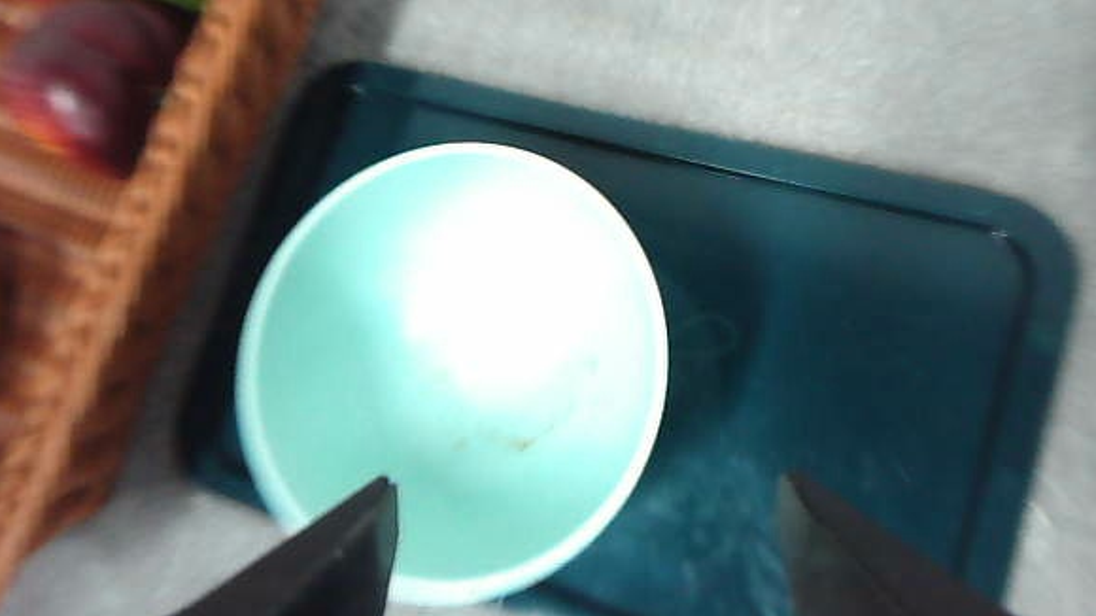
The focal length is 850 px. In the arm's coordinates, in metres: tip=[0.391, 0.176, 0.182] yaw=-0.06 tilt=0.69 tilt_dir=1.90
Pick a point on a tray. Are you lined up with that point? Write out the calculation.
Tray: pixel (868, 318)
Going straight down, the gripper lands at: (725, 517)
Offset right in the picture ≈ 0.045 m
Offset up in the picture ≈ 0.059 m
Picture right, in the arm's axes = (cos(yaw), sin(yaw)) = (cos(-0.06), sin(-0.06)) = (0.998, -0.060)
Picture up, in the arm's axes = (-sin(yaw), cos(yaw)) = (0.060, 0.998)
Move = offset right × picture right + offset up × picture up = 0.045 × (0.998, -0.060) + 0.059 × (0.060, 0.998) = (0.048, 0.056) m
Target = tip + move = (0.391, 0.176) + (0.048, 0.056) = (0.439, 0.232) m
Length of the move = √(0.048² + 0.056²) = 0.074 m
Lined up (within 0.02 m)? 0.074 ≥ 0.02, so no
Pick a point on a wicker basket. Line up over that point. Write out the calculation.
Wicker basket: pixel (87, 314)
Going straight down, the gripper lands at: (725, 517)
Offset right in the picture ≈ -0.178 m
Offset up in the picture ≈ 0.055 m
Picture right, in the arm's axes = (cos(yaw), sin(yaw)) = (cos(-0.06), sin(-0.06)) = (0.998, -0.060)
Picture up, in the arm's axes = (-sin(yaw), cos(yaw)) = (0.060, 0.998)
Move = offset right × picture right + offset up × picture up = -0.178 × (0.998, -0.060) + 0.055 × (0.060, 0.998) = (-0.174, 0.066) m
Target = tip + move = (0.391, 0.176) + (-0.174, 0.066) = (0.217, 0.242) m
Length of the move = √((-0.174)² + 0.066²) = 0.186 m
Lined up before moving (within 0.02 m)? 0.186 ≥ 0.02, so no
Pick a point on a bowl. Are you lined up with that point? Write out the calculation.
Bowl: pixel (452, 333)
Going straight down, the gripper lands at: (725, 517)
Offset right in the picture ≈ -0.089 m
Offset up in the picture ≈ 0.059 m
Picture right, in the arm's axes = (cos(yaw), sin(yaw)) = (cos(-0.06), sin(-0.06)) = (0.998, -0.060)
Picture up, in the arm's axes = (-sin(yaw), cos(yaw)) = (0.060, 0.998)
Move = offset right × picture right + offset up × picture up = -0.089 × (0.998, -0.060) + 0.059 × (0.060, 0.998) = (-0.085, 0.064) m
Target = tip + move = (0.391, 0.176) + (-0.085, 0.064) = (0.306, 0.240) m
Length of the move = √((-0.085)² + 0.064²) = 0.106 m
Lined up (within 0.02 m)? 0.106 ≥ 0.02, so no
